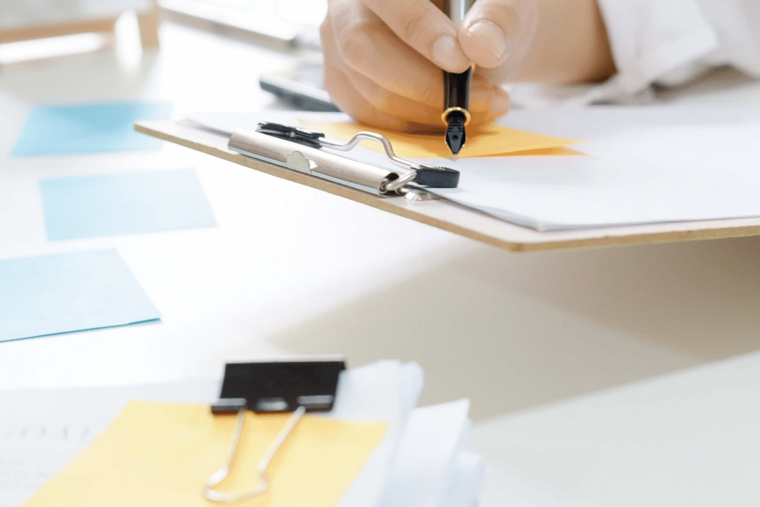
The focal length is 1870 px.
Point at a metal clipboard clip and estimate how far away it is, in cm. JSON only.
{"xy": [338, 165], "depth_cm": 67.1}
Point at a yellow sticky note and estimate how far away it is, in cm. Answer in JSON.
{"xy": [440, 151], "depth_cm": 74.0}
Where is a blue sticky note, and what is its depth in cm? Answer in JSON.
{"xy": [45, 295], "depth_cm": 70.7}
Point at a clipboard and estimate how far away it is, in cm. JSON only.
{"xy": [516, 233], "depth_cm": 61.3}
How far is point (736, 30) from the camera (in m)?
0.97
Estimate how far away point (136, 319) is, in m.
0.68
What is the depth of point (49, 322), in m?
0.68
